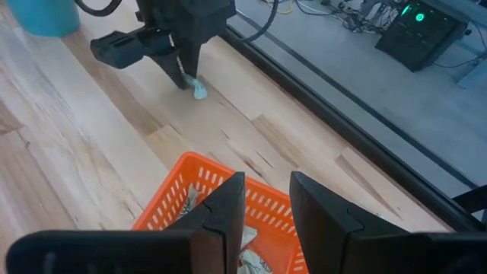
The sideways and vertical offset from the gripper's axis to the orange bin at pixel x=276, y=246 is 2.2 cm right and 13.5 cm down.
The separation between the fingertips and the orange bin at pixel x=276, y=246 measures 17.0 cm.
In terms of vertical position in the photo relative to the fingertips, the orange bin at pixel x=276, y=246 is further down.
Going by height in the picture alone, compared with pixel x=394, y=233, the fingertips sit higher.
